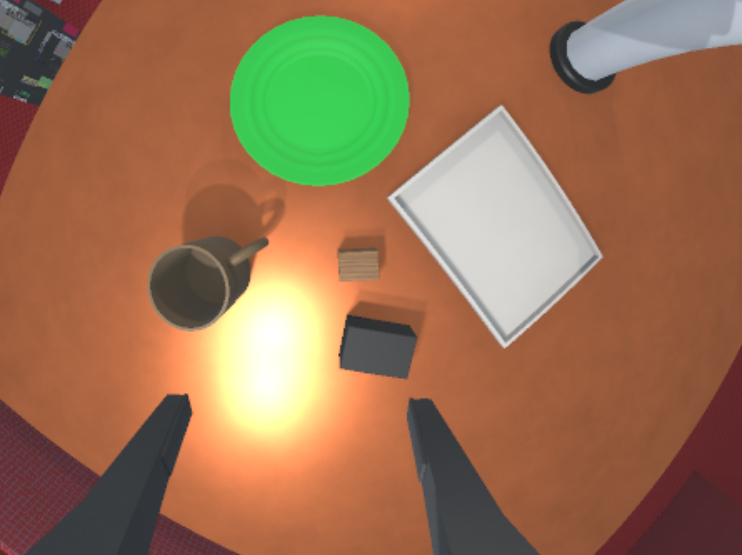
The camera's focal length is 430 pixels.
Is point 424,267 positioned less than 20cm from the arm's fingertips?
No
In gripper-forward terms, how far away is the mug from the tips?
Approximately 30.6cm.
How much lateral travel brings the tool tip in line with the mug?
It's 13.3cm left.
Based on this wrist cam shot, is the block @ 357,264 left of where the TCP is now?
No
